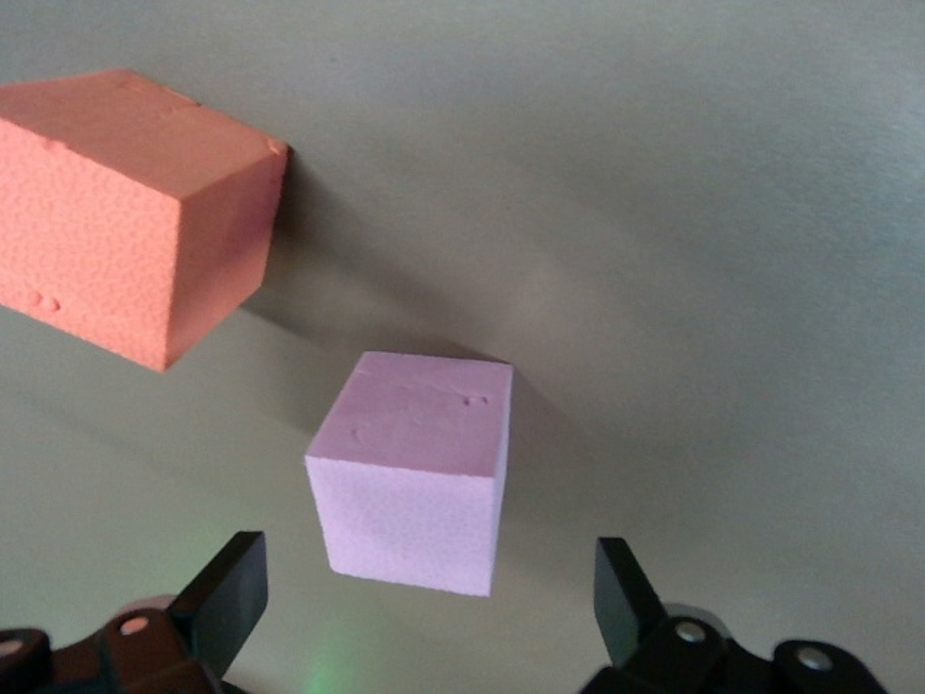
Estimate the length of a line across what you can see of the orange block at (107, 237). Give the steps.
Physical span: about 8.3 cm
Opposite edges: (67, 331), (171, 89)
Span in the image = sqrt((171 - 67)^2 + (331 - 89)^2) = 263 px
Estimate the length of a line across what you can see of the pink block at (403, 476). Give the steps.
Physical span: about 8.4 cm
Opposite edges: (391, 581), (419, 356)
Span in the image = sqrt((419 - 391)^2 + (581 - 356)^2) = 227 px
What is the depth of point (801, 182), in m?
0.165
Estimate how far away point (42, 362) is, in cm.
26.1
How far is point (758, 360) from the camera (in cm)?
20.0
